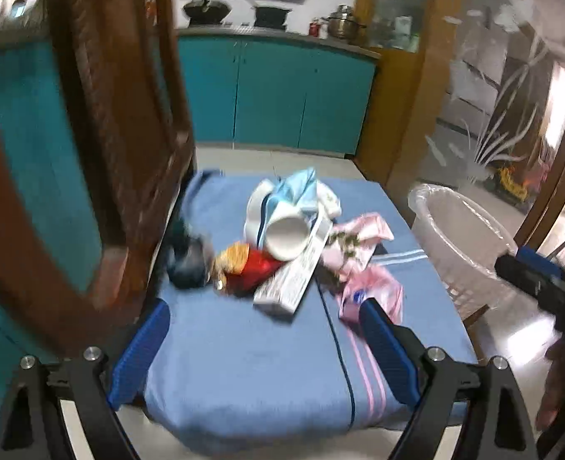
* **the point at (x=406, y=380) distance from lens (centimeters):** 6.4
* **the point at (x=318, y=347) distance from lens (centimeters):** 24.6
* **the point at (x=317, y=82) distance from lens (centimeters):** 137.8
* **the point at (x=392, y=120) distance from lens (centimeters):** 127.7
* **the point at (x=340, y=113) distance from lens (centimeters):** 152.7
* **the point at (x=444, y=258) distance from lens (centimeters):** 35.1
